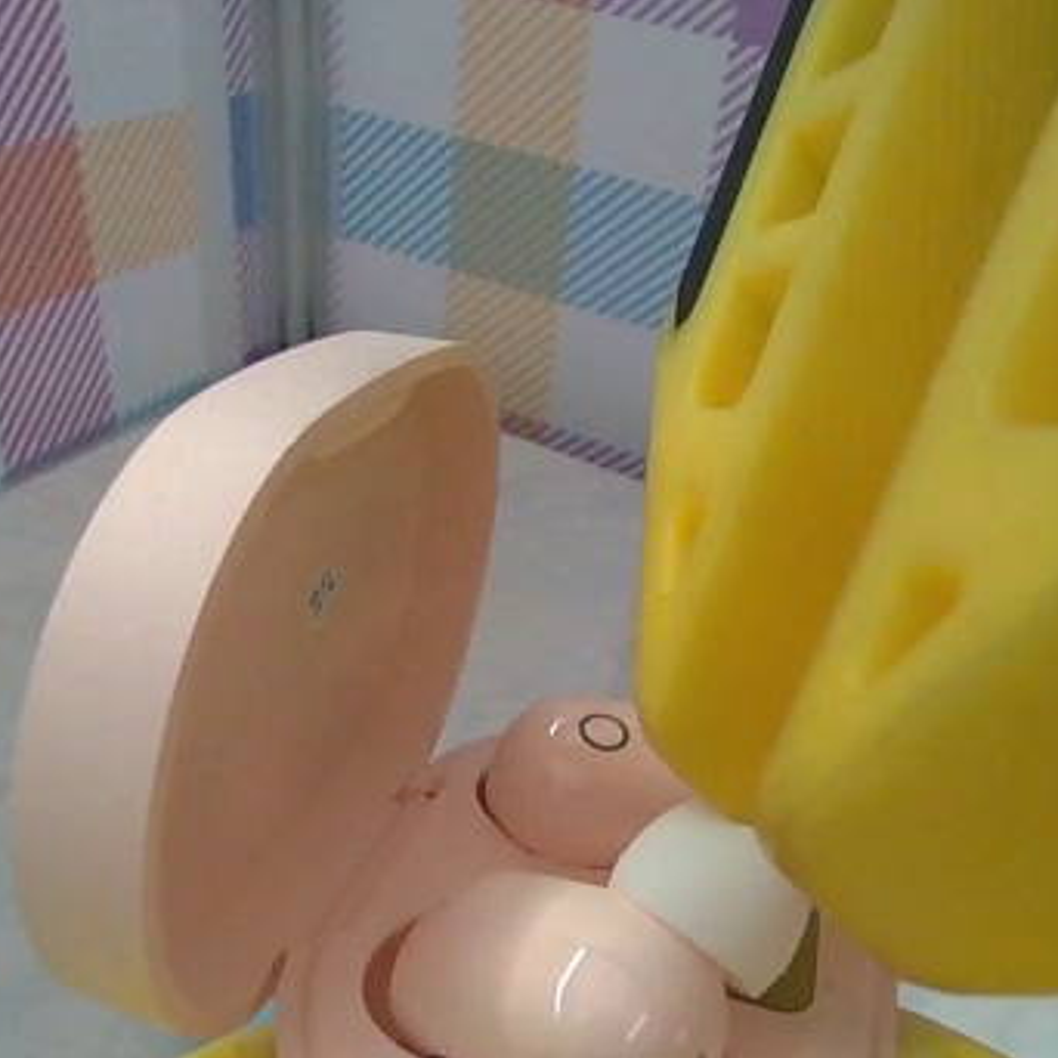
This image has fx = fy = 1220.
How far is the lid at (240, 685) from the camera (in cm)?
7.1
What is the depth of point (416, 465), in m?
0.090
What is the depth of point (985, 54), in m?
0.071
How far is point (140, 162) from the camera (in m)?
0.732
